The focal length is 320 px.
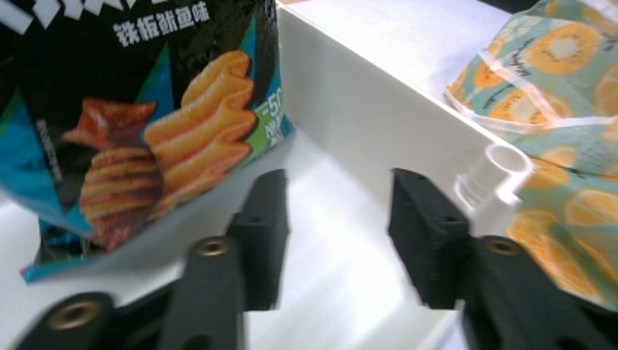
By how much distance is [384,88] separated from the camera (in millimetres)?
171

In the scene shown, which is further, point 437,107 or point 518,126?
point 518,126

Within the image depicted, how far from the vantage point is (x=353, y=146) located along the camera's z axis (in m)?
0.206

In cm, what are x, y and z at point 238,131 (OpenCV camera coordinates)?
(-3.9, -2.4, 17.5)

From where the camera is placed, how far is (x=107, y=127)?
12.8 cm

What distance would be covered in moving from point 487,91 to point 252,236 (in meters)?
0.263

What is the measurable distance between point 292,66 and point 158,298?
18.7 centimetres

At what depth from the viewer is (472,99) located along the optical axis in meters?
0.270

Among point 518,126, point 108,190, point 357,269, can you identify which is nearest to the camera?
point 108,190

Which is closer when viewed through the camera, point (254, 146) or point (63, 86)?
point (63, 86)

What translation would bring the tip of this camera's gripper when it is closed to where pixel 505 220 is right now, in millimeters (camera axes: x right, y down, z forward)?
(66, 10, 8)

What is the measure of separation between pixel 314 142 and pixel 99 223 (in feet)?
0.467

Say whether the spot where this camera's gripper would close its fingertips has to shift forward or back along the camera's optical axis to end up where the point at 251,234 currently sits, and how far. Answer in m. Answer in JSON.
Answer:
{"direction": "back", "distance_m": 0.039}

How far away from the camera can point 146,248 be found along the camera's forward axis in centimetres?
17.1

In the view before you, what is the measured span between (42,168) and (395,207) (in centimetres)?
13.1

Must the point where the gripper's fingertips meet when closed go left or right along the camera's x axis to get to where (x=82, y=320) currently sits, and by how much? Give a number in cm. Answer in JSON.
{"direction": "left", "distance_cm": 4.8}

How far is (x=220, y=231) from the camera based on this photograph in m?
0.184

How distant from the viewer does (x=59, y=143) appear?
0.391ft

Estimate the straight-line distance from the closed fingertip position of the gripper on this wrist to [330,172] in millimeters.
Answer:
110

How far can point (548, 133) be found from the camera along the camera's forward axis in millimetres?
213

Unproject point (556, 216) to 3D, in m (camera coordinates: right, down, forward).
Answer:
(0.149, 0.025, 0.189)

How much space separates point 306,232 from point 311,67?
106 mm

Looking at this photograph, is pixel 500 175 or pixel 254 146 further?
pixel 254 146

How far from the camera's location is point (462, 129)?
147 millimetres

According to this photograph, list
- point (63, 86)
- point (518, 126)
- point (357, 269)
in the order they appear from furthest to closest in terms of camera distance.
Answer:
point (518, 126), point (357, 269), point (63, 86)

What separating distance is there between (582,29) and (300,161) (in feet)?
0.804

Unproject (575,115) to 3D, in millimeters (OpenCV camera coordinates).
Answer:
(181, -40, 214)
